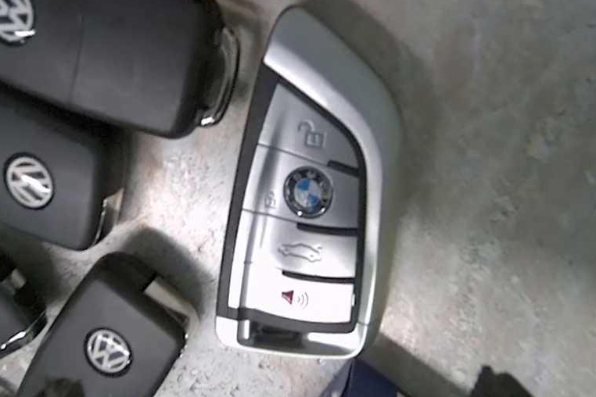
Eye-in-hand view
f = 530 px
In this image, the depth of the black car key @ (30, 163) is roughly 5.1 inches.
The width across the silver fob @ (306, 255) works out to 1.4 inches.
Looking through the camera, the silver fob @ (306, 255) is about 4.8 inches away.
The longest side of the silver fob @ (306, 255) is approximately 2.8 inches.
